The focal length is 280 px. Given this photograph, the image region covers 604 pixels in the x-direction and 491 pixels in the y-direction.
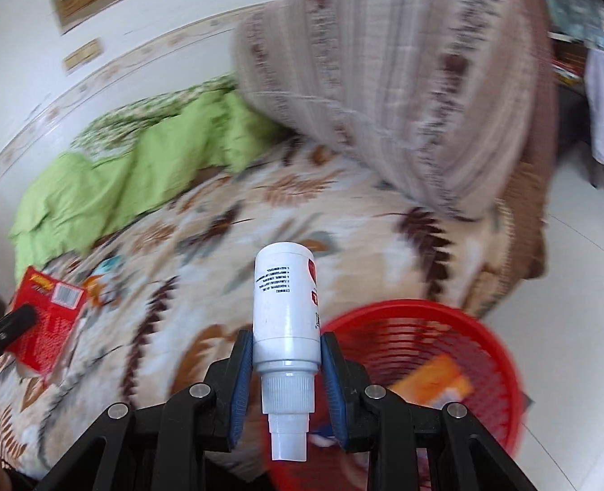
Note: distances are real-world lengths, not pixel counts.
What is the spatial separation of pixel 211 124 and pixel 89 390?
2.463ft

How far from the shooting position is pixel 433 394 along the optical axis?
0.194 m

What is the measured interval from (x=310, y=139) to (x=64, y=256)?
88.1cm

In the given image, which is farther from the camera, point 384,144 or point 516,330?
point 516,330

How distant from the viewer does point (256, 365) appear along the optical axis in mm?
106

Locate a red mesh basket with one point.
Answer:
(491,360)

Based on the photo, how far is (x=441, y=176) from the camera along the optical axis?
26.6cm

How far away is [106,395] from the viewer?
0.244 meters

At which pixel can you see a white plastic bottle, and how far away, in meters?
(287, 306), 0.112 meters

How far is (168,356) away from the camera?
27.5 cm

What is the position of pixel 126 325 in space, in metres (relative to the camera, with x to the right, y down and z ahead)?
(-0.263, 0.116, 0.340)

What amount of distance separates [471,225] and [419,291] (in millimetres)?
124

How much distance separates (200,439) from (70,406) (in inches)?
14.94

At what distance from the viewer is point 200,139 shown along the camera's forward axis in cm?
72.6

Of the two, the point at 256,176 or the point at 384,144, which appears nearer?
the point at 384,144

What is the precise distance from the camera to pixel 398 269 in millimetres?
299

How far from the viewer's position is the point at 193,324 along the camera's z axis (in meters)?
0.307

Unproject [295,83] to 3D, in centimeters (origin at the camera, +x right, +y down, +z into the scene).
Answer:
(-0.8, -33.6, 50.1)

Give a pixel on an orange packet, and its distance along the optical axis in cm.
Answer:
[433,382], 20.3 cm

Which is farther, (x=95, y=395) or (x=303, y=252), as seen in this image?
(x=95, y=395)
